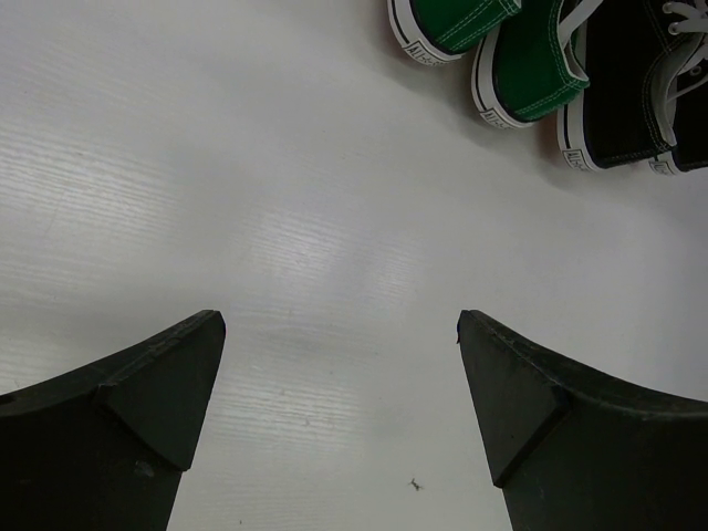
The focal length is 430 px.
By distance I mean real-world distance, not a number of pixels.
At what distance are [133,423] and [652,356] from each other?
573 millimetres

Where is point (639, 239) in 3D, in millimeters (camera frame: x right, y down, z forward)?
(319, -36, 483)

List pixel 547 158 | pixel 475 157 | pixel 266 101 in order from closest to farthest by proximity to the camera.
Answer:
pixel 266 101 → pixel 475 157 → pixel 547 158

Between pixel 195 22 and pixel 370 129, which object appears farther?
pixel 370 129

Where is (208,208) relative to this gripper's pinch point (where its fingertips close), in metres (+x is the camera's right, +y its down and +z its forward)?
(-0.088, -0.056, 0.123)

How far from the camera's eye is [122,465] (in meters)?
0.087

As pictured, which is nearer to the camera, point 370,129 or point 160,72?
point 160,72

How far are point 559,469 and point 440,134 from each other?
311 mm

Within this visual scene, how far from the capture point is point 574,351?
0.438 m

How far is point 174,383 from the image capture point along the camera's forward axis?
0.366ft

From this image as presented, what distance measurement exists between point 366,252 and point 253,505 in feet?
0.631

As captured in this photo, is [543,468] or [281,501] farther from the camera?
[281,501]

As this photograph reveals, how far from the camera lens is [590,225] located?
44.2 cm

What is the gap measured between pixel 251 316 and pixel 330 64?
0.606ft

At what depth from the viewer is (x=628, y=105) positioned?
0.329 m

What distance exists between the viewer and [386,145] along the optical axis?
1.078 feet

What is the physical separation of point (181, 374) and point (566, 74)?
0.281 m

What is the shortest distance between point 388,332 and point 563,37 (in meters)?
0.235

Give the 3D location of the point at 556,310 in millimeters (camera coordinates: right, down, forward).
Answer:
(196, 38, 423)

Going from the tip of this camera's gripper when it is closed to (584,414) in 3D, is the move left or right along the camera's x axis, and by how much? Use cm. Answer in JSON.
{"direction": "right", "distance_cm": 4.3}

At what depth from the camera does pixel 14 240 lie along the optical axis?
0.228 metres

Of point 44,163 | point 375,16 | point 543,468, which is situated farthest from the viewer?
point 375,16

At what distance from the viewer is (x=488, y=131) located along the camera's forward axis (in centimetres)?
37.5

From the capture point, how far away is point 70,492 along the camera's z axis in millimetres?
72

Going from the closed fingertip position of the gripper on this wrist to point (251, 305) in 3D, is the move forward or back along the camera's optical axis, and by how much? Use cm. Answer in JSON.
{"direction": "forward", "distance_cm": 13.7}

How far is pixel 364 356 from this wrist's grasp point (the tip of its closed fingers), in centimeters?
18.4

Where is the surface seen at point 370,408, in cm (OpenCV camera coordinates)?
(1.0, 10.5, 33.1)
